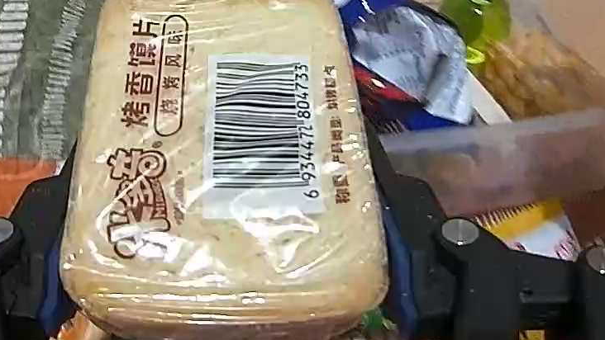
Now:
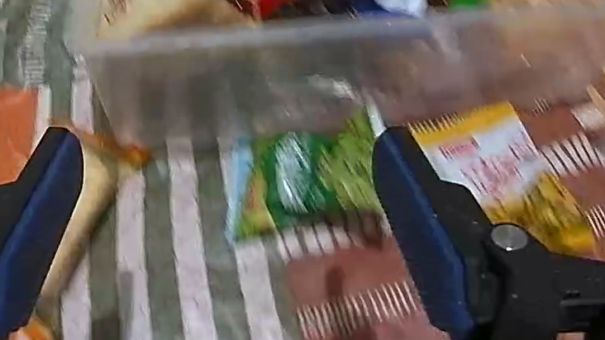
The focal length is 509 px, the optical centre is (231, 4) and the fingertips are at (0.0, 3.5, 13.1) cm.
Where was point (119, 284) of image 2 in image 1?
out of view
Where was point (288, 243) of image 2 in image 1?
out of view
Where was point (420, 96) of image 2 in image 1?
[471, 191]
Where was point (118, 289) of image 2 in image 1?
out of view
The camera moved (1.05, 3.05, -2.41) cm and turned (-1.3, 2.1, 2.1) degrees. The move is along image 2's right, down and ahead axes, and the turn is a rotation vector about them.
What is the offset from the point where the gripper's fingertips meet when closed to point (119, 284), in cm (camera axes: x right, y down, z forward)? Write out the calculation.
Match in image 1: out of view, so can't triangulate
Estimated depth ≈ 17.5 cm
Right of the camera ≈ -4.4 cm
Down from the camera ≈ 11.0 cm
Offset = (right, down, depth) − fingertips = (-4.4, 11.0, 17.5) − (0.0, 3.5, 13.1) = (-4.4, 7.5, 4.4) cm
Between the fingers? no
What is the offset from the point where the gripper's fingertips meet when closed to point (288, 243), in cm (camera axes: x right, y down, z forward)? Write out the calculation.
Match in image 1: out of view, so can't triangulate
Estimated depth ≈ 18.6 cm
Right of the camera ≈ 2.3 cm
Down from the camera ≈ 9.6 cm
Offset = (right, down, depth) − fingertips = (2.3, 9.6, 18.6) − (0.0, 3.5, 13.1) = (2.3, 6.1, 5.5) cm
Between the fingers? no
